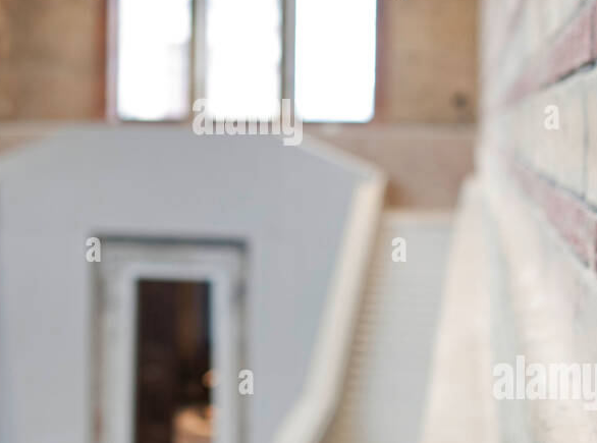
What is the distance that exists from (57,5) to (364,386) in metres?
10.4

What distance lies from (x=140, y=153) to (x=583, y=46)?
32.8ft

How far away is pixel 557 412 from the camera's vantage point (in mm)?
1384

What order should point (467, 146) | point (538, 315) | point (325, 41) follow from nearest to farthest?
point (538, 315) < point (467, 146) < point (325, 41)

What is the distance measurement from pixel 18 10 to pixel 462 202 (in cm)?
955

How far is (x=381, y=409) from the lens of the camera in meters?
8.39

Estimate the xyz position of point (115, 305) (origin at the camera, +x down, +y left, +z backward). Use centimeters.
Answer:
(99, 218, -1130)

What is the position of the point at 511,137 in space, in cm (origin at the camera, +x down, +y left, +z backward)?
(-31, -78, -351)

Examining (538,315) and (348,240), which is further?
(348,240)

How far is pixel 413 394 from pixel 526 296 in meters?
6.52

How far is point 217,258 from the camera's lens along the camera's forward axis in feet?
36.4

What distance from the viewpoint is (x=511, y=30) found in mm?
3395

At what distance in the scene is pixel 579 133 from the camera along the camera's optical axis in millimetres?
1469

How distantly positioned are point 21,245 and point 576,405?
10702mm

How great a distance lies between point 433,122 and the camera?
52.0ft

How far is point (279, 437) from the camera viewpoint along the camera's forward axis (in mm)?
7658

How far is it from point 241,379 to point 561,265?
378 inches

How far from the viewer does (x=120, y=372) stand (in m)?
11.4

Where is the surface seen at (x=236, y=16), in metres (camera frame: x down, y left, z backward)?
(-3.51, 1.06, -16.09)

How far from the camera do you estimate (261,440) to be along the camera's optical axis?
438 inches

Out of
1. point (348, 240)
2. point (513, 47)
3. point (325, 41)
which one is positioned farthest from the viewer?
point (325, 41)

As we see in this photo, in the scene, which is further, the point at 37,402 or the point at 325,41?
the point at 325,41

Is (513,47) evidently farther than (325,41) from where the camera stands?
No
